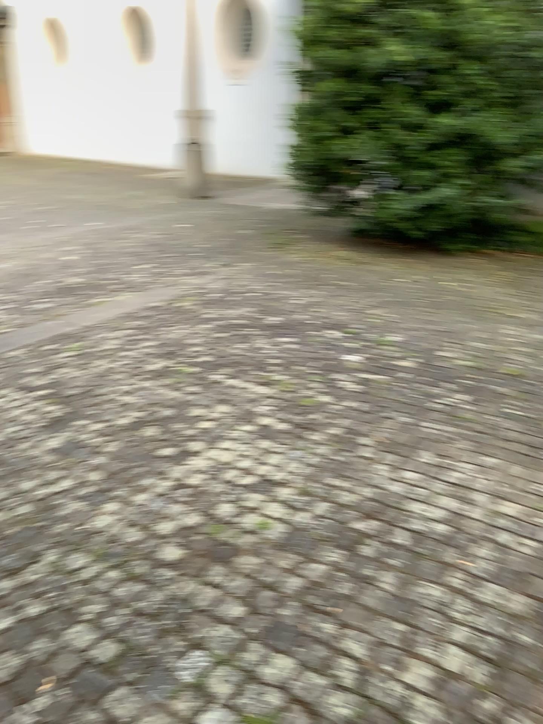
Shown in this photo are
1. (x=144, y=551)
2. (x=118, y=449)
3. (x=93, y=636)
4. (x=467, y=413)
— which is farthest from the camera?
(x=467, y=413)

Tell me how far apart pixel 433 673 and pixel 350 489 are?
0.92 meters

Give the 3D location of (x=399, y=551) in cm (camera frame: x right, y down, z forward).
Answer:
(45, 69, 216)

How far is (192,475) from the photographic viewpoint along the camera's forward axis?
266 centimetres

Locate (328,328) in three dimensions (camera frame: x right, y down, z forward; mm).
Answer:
(416, -239, 4520)

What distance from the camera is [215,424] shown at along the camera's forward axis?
3.10 metres

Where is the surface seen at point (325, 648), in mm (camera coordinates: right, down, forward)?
(154, 843, 1764)

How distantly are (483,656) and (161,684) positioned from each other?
0.92m

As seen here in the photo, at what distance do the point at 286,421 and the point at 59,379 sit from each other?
1.48 metres

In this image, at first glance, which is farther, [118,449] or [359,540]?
[118,449]

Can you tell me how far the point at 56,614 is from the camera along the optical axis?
191 cm

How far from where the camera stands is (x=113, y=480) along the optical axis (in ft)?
8.59

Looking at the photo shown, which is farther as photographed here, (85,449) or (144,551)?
(85,449)

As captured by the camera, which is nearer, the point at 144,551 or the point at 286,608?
the point at 286,608

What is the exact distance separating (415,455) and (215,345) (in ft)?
6.03

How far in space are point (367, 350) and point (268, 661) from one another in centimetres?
260

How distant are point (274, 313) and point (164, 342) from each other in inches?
40.2

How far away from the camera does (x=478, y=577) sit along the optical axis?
79.8 inches

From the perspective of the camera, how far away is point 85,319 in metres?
4.69

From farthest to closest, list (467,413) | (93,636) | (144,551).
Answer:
(467,413) → (144,551) → (93,636)

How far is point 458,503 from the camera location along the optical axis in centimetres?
243

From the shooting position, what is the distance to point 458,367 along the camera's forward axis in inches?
149

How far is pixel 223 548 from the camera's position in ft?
7.18
